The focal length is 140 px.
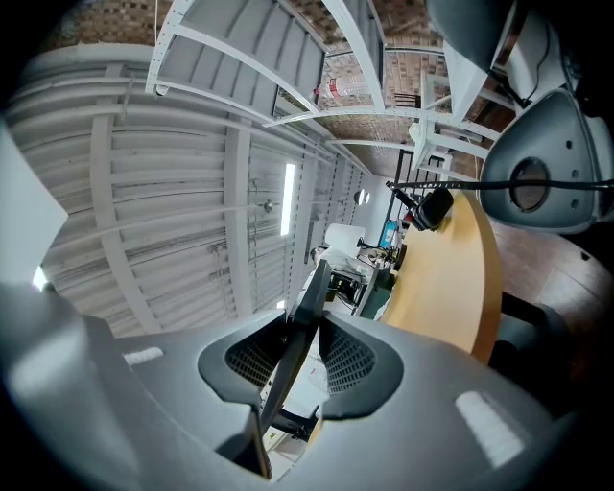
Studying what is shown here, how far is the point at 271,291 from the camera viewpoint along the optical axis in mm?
3876

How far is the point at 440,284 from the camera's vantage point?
0.17 meters

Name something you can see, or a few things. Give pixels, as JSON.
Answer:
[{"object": "keyboard", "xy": [294, 369]}]

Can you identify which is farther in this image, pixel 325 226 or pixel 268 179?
pixel 325 226

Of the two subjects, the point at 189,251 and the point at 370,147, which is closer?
the point at 189,251

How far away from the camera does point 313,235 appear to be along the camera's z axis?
4304 mm

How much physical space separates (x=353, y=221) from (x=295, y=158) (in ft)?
10.31

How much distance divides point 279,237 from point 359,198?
8.332 ft

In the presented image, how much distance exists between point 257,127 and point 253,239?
2.01 metres

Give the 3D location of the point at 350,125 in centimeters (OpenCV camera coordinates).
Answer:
(73.7, -203.7, 200.9)

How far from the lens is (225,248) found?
234.8 centimetres

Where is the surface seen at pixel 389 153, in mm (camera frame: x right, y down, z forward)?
(1949, -2166, 2869)

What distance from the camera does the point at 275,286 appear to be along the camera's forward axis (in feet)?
13.18

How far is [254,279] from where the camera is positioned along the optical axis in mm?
3204

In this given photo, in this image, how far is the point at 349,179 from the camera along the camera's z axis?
4609 mm

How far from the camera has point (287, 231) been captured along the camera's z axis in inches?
103.39

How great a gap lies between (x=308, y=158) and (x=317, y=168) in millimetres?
304

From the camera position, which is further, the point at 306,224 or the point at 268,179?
the point at 306,224
